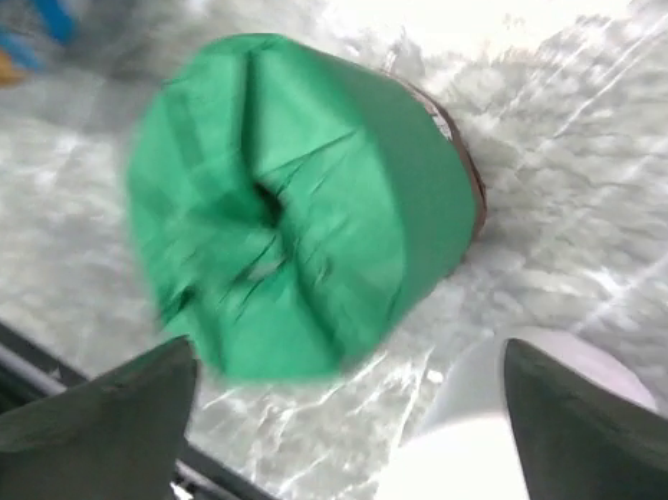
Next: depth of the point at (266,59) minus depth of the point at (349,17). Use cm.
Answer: -10.3
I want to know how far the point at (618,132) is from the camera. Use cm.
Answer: 23.9
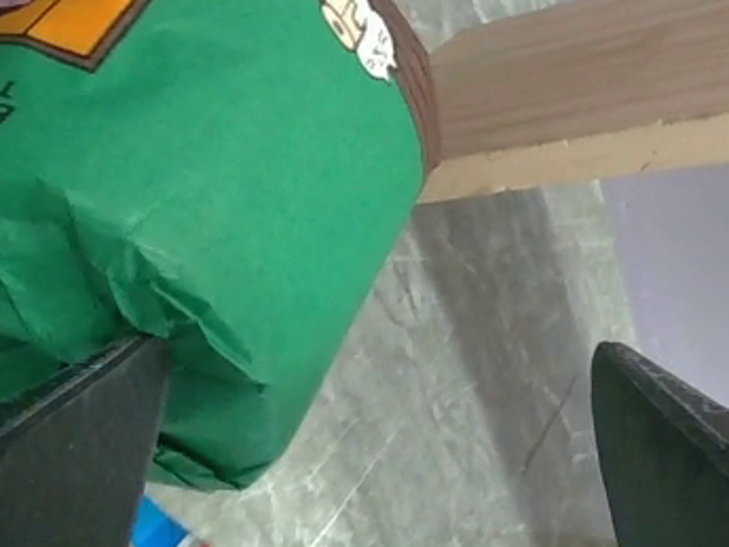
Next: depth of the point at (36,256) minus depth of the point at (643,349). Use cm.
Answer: -51.3
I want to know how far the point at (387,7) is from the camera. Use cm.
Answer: 19.8
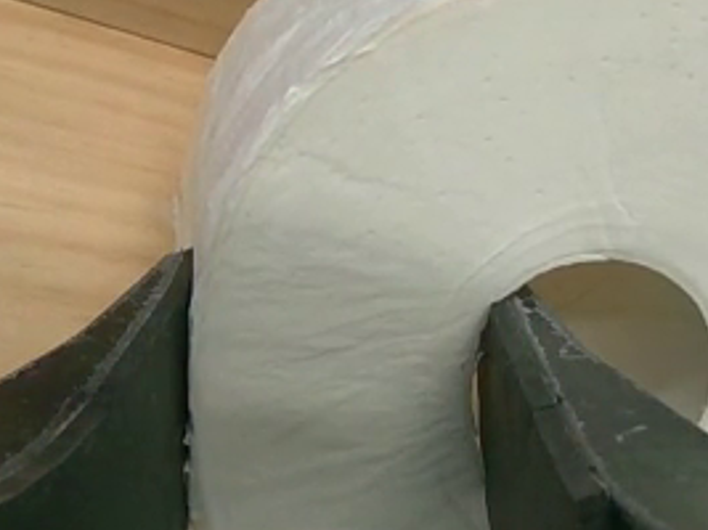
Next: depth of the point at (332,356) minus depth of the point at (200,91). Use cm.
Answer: -14.8
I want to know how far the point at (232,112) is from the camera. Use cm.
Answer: 13.4
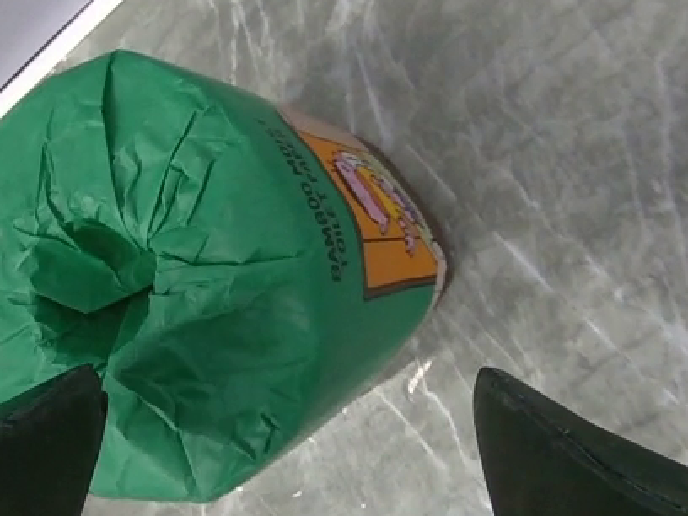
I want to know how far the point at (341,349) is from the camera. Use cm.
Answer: 15.0
